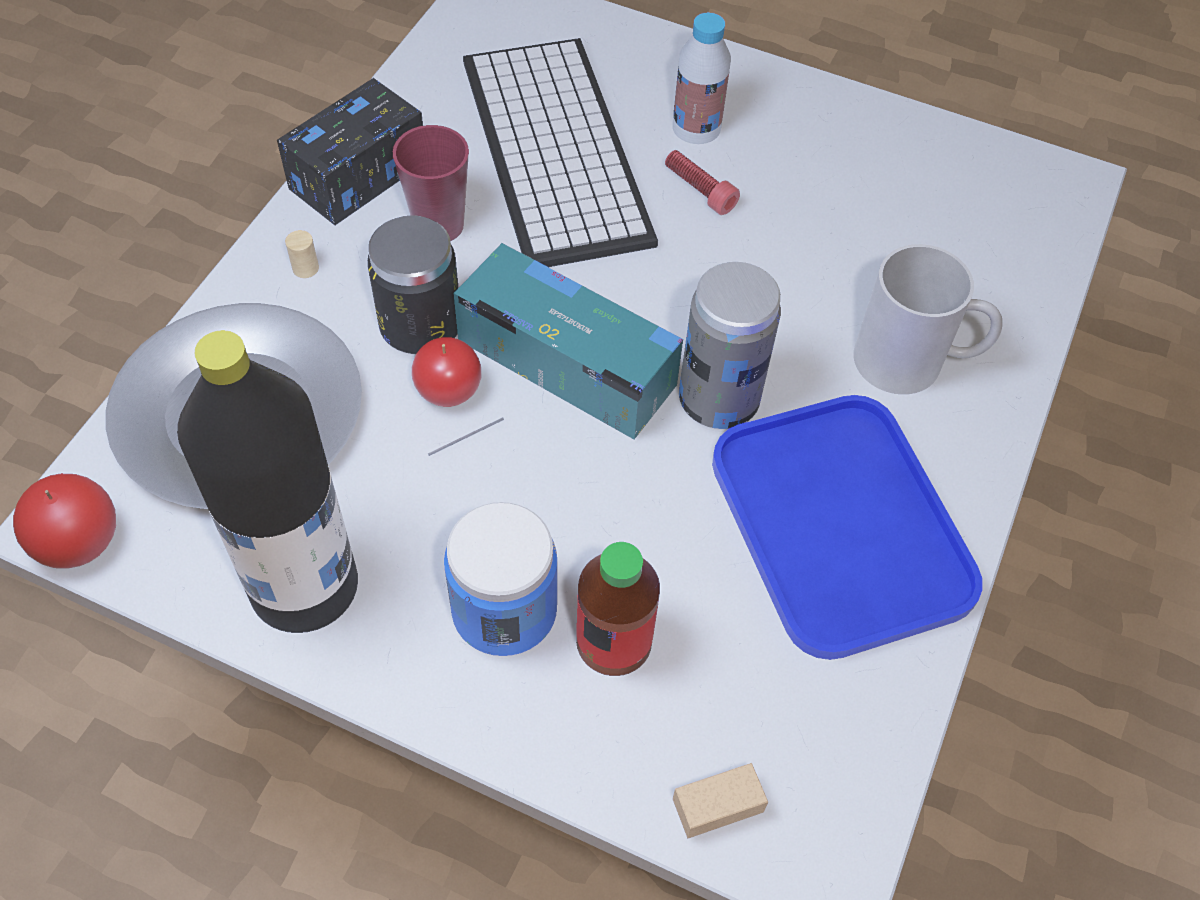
How far is the bottle near column 702, row 82 away from the spot at pixel column 898, row 564?
A) 93.8cm B) 51.7cm C) 170.3cm

B)

Would the jar near column 729, row 344 be more than 150cm from the camera in this shot?
A) No B) Yes

A)

Given 74cm, is the bottle near column 702, row 82 nearer the camera than that?
A) Yes B) No

B)

